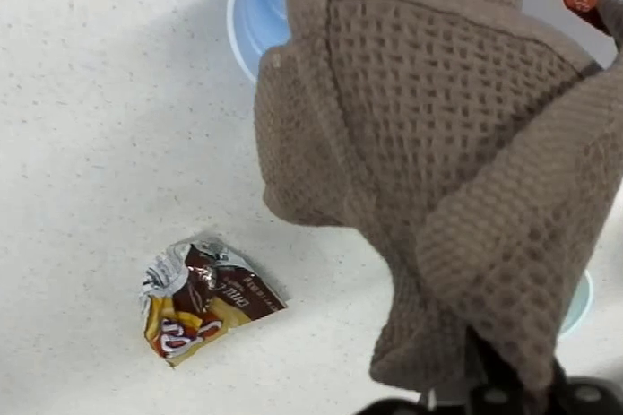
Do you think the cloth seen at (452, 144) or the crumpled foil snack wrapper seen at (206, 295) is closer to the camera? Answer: cloth
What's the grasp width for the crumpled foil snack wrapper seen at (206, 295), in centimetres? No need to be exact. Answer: 9
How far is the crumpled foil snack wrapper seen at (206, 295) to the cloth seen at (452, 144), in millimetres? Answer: 393
